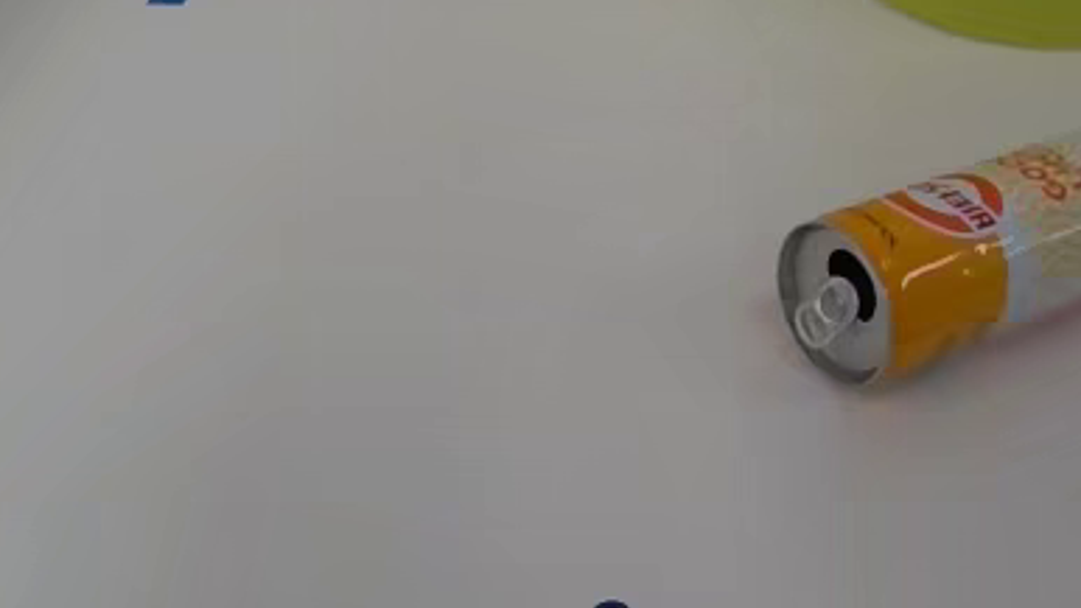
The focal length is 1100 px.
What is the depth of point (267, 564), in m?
0.28
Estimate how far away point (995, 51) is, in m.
0.52
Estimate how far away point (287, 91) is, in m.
0.48
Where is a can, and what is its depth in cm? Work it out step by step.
Location: (903, 281)
Edges: (960, 171), (1014, 330)
Size in the image = √((1014 − 960)² + (330 − 171)²) = 168 px
Actual size ≈ 5.1 cm
Depth = focal length × actual size / size in the image = 1100 × 5.1 / 168 = 33.4 cm
